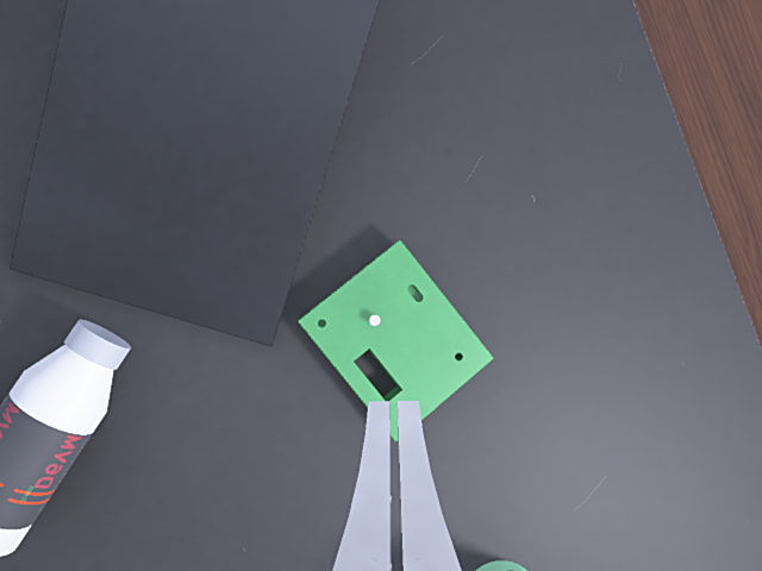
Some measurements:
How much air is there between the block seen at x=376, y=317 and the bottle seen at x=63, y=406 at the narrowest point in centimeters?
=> 9.1 cm.
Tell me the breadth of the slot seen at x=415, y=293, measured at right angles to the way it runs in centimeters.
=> 0.5 cm.
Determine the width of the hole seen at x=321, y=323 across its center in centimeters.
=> 0.5 cm.
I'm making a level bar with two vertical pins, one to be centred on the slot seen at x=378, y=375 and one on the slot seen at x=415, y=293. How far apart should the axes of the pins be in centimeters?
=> 5.2 cm.
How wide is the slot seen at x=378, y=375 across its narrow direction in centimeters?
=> 1.2 cm.
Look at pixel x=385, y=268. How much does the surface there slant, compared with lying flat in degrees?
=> 0 deg.
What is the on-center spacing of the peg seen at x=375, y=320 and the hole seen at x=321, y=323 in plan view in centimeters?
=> 3.0 cm.
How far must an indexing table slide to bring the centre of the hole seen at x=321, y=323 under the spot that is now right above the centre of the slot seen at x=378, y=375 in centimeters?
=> 4.4 cm.
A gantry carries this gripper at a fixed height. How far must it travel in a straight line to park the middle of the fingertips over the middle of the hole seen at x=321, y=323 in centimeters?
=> 1.6 cm.
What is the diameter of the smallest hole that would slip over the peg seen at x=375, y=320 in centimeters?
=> 0.6 cm.
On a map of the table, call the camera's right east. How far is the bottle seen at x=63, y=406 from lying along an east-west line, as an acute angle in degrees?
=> 58 deg.
